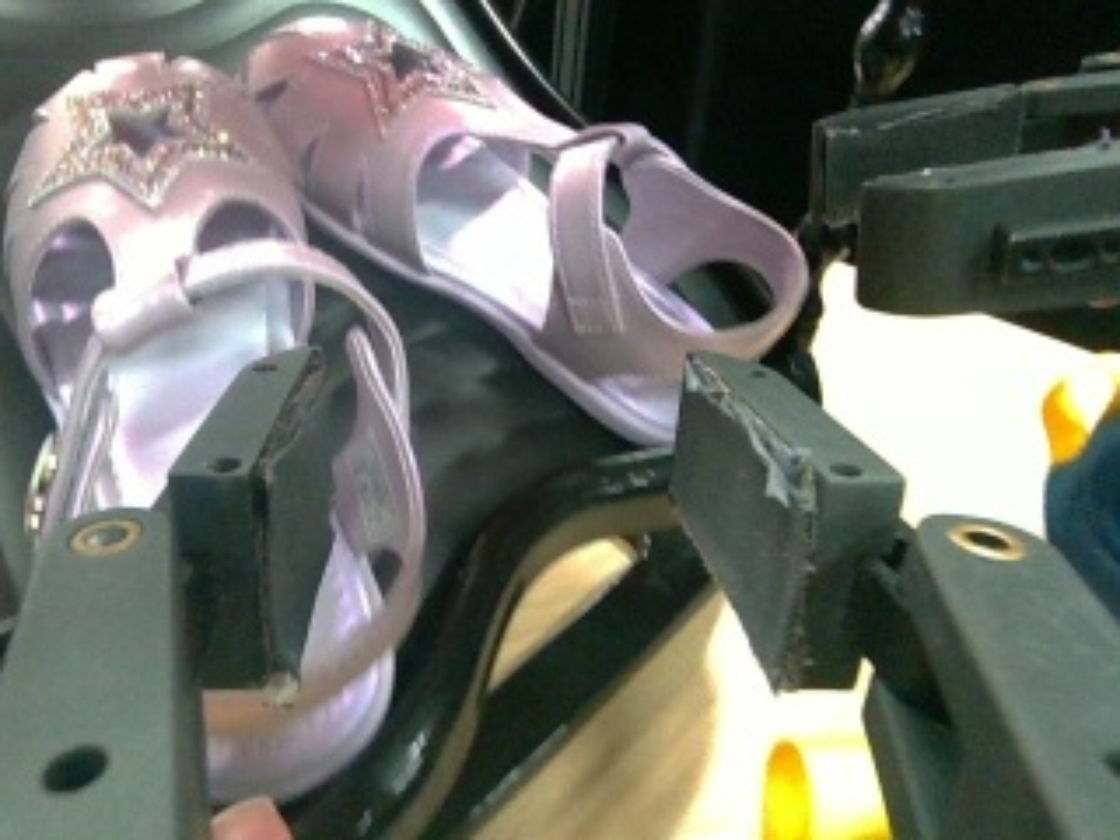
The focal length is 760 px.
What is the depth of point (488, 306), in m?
0.22
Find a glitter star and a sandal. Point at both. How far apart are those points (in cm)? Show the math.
Glitter star: pixel (407, 71), depth: about 20.6 cm
Sandal: pixel (411, 138), depth: about 19.8 cm
Gap across the image: about 2.1 cm
Depth gap = 20.6 - 19.8 = 0.8 cm
Total distance = sqrt(gap across the image^2 + depth gap^2) = sqrt(2.1^2 + 0.8^2) = 2.2 cm
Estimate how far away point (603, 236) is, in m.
0.18
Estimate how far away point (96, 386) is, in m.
0.14
